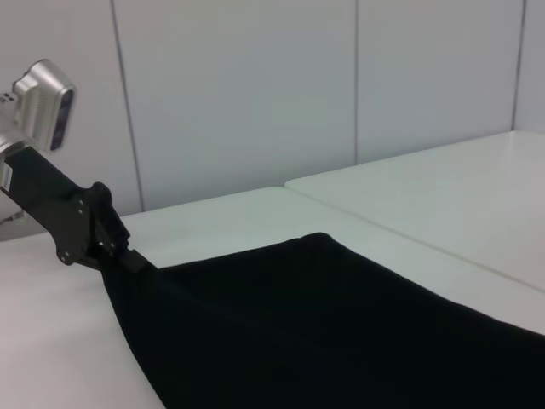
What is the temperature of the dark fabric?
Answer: The temperature of the fabric cannot be determined from a photograph.
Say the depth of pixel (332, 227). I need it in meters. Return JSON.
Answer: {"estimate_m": 0.642}
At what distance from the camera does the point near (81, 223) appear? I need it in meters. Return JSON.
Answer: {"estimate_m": 0.477}
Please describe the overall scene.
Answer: A robotic arm with a dark gripper reaches in from the left and appears to hold the edge of a black cloth. The cloth spreads across a white tabletop toward the lower right. Pale wall panels separated by vertical seams stand in the background.
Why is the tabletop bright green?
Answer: The tabletop is not green; it is white.
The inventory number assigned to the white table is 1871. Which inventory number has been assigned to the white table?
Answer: Inventory number 1871.
